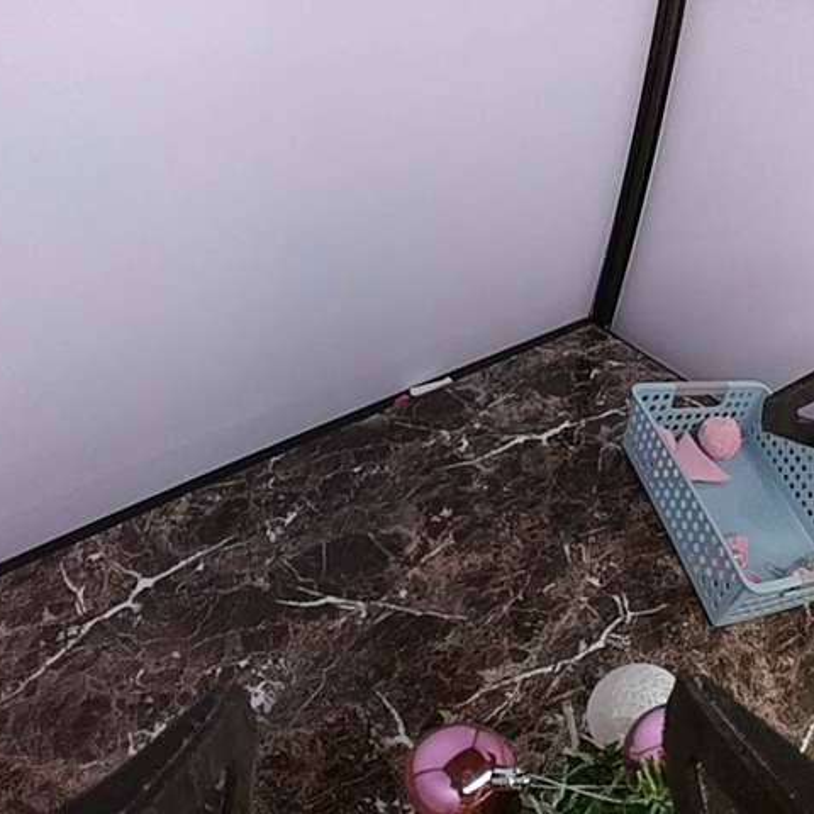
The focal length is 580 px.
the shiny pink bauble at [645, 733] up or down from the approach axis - down
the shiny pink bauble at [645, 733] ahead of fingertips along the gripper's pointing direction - 5.6 cm
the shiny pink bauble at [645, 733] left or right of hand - right
